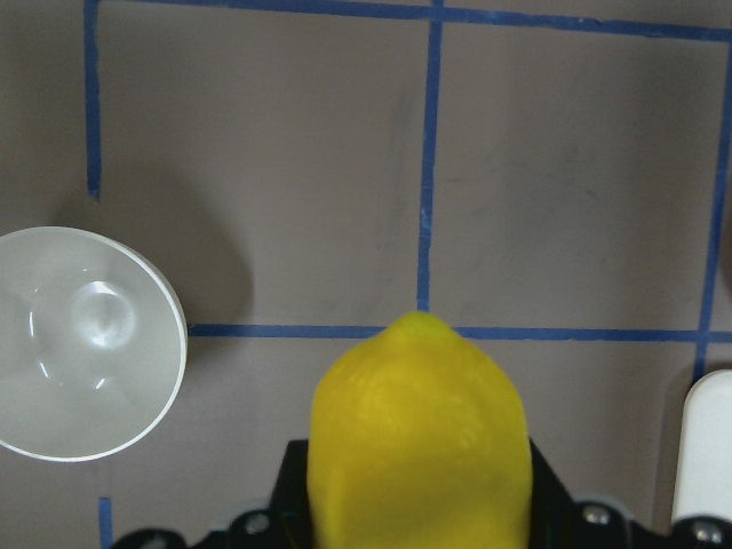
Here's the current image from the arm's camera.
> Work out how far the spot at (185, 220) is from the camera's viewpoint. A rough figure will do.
15 in.
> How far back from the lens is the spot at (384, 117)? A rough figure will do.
15 in.
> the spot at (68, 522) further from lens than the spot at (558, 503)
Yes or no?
Yes.
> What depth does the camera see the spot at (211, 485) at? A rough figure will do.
17 in.
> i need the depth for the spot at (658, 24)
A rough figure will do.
16 in.
